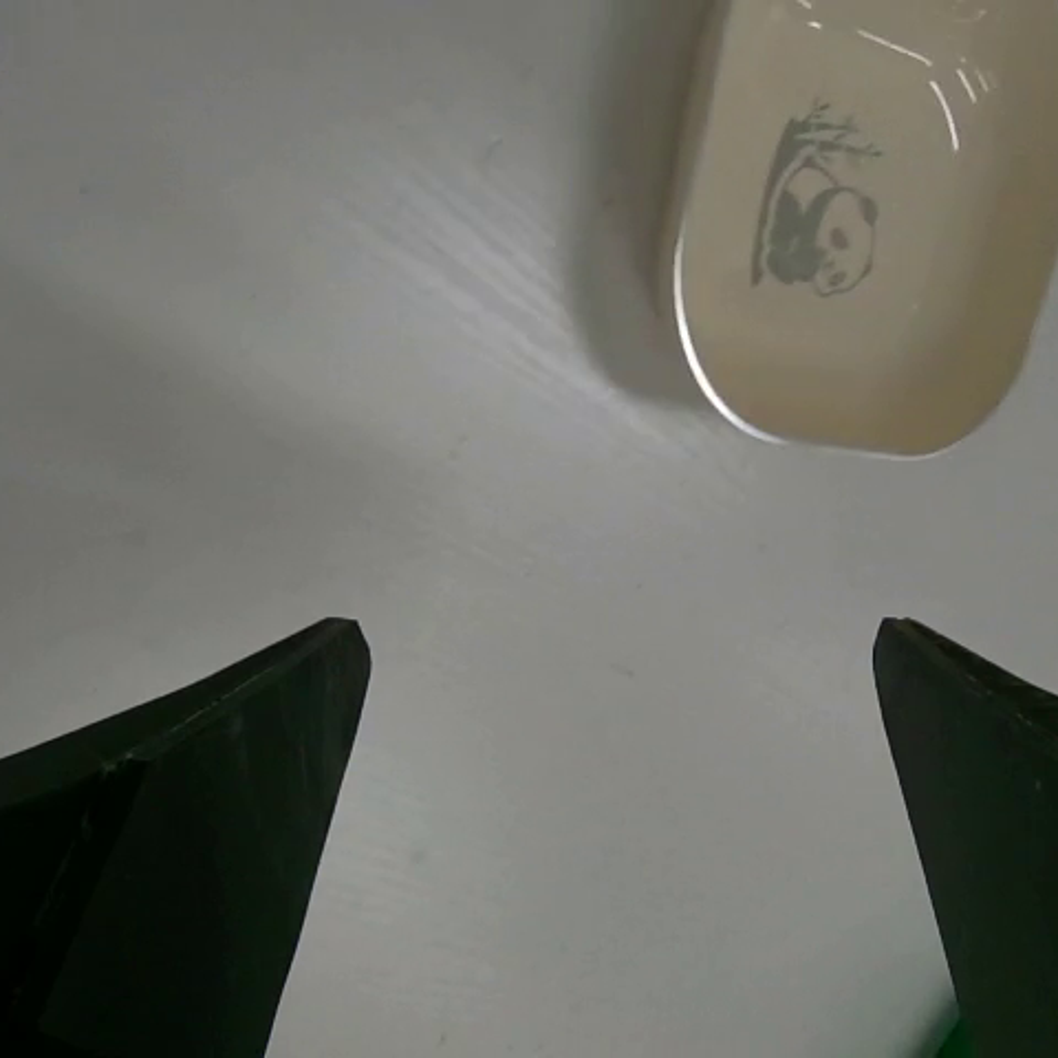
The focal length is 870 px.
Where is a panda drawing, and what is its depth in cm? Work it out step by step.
Position in the image: (816, 225)
Opposite edges: (808, 283), (835, 122)
Apparent span = √((835 - 808)² + (283 - 122)²) = 163 px
Real span ≈ 4.8 cm
Depth = focal length × real span / apparent span = 870 × 4.8 / 163 = 25.6 cm
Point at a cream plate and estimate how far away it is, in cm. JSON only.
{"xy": [880, 164], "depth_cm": 27.3}
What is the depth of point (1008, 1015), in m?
0.098
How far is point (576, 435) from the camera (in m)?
0.253
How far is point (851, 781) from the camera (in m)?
0.367
